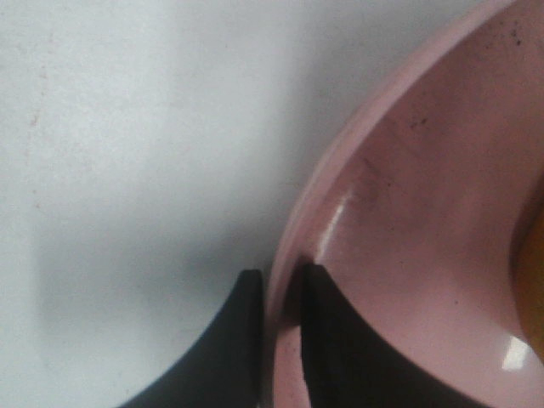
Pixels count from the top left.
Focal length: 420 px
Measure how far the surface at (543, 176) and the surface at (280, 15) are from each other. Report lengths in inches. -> 3
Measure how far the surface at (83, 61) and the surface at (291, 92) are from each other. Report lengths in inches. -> 2
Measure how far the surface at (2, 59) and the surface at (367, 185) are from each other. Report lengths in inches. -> 4
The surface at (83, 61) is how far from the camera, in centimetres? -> 10
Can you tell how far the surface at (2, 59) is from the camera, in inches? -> 4
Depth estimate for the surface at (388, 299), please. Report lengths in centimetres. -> 13
